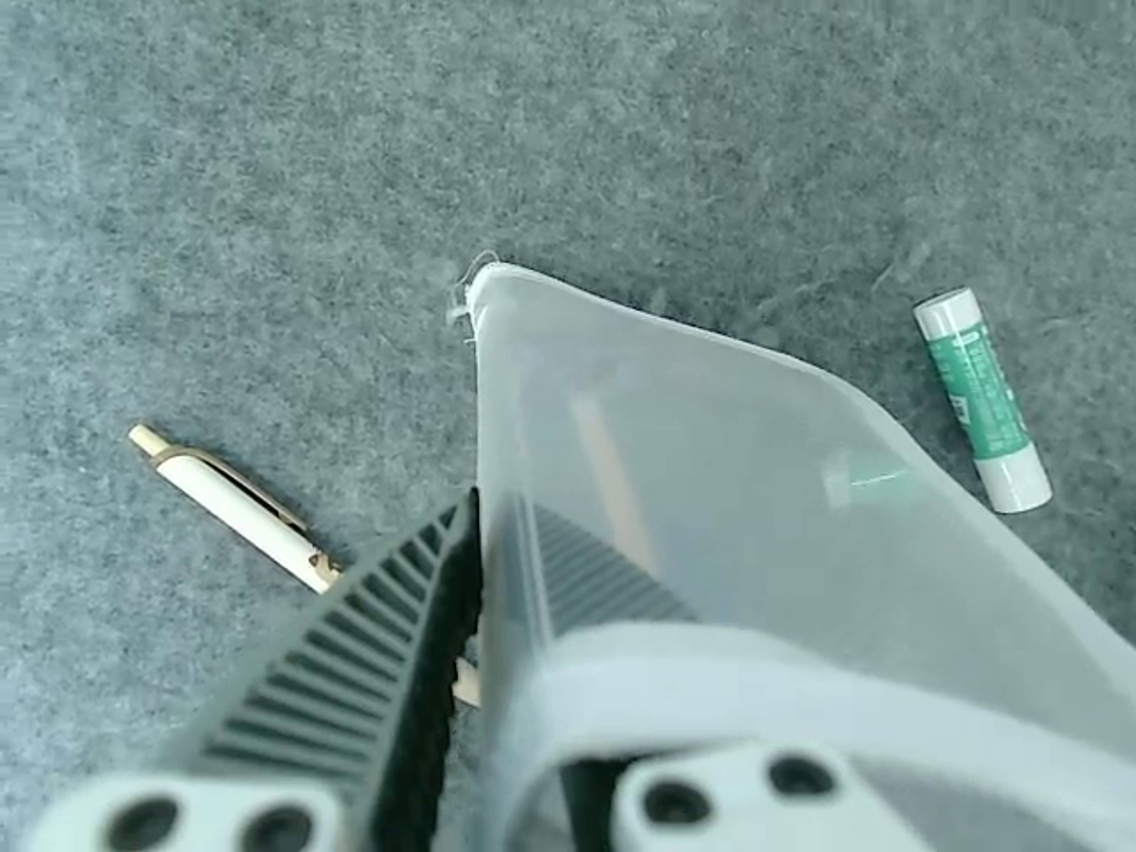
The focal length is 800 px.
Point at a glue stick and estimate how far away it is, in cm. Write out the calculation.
Position in the image: (982, 400)
Edges: (940, 296), (1026, 510)
Size in the image = √((1026 - 940)² + (510 - 296)²) = 231 px
Physical size ≈ 7.7 cm
Depth = focal length · physical size / size in the image = 800 · 7.7 / 231 = 26.7 cm
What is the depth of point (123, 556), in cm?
24.5
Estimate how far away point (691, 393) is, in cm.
25.2
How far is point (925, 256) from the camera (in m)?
0.259
